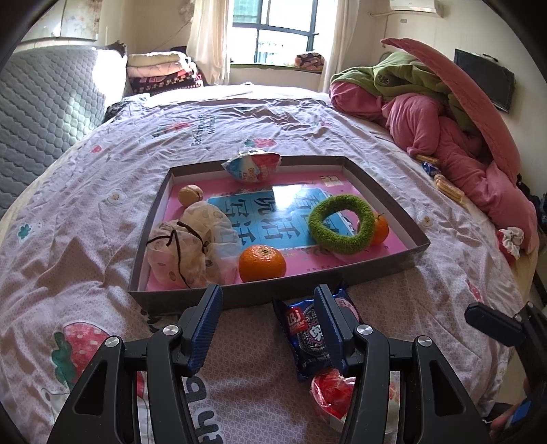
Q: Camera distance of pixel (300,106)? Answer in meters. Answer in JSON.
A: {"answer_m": 0.748}
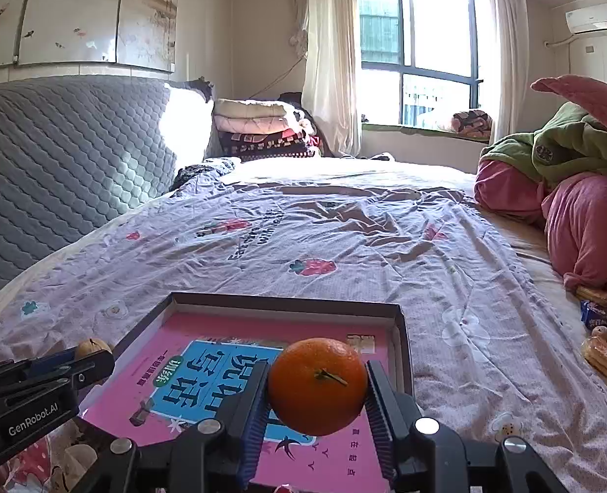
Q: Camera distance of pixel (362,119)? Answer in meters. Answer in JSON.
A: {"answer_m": 2.744}
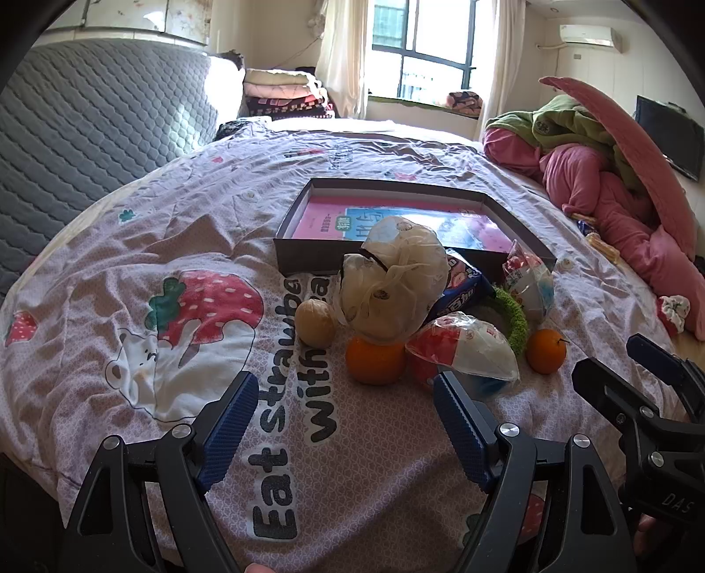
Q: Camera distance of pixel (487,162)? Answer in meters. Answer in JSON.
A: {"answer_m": 0.689}
